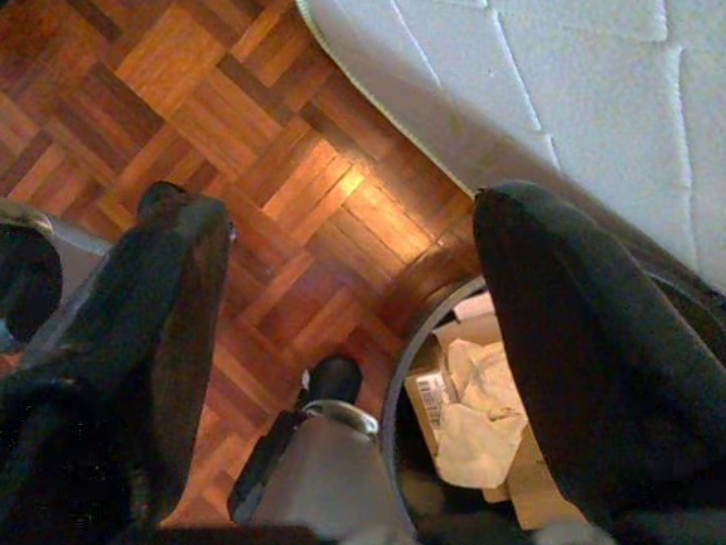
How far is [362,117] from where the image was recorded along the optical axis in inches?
25.80

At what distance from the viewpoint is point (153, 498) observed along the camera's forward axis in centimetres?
6.2

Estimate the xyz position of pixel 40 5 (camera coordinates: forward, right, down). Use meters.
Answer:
(0.652, -0.424, -0.351)

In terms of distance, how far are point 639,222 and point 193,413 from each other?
349 mm

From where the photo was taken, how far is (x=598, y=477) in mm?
67

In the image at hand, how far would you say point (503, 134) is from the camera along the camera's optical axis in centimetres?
40.4

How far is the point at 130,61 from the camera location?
65.3cm

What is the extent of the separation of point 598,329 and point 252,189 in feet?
2.08

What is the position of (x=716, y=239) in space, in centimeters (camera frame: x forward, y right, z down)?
(29.0, 19.8, -1.9)

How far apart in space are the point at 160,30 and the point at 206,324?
2.295ft

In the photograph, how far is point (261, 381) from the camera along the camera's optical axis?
673 mm

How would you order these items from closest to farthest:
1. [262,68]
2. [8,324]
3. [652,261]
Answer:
1. [8,324]
2. [652,261]
3. [262,68]

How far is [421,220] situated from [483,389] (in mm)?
245

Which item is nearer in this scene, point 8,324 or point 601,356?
point 601,356

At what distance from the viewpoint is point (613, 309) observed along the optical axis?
0.06 meters

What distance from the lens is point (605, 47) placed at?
229 millimetres

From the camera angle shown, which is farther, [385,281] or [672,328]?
[385,281]

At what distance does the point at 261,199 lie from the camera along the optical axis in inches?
26.04

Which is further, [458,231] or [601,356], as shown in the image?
[458,231]

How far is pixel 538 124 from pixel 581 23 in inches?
4.60

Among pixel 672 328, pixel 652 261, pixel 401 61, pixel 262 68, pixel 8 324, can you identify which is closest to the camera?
pixel 672 328

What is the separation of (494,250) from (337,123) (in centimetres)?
59.4

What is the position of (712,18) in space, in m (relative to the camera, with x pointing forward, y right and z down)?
(0.177, 0.119, -0.087)
